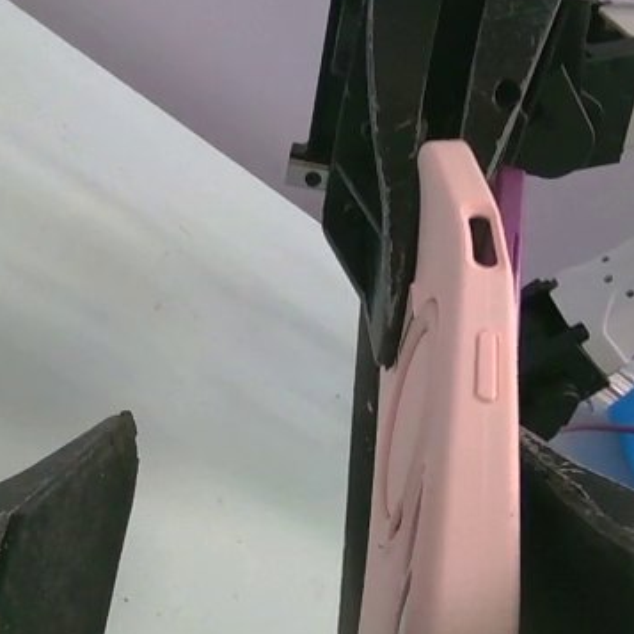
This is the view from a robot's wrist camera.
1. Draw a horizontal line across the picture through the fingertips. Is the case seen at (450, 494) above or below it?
below
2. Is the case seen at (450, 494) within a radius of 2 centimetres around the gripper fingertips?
no
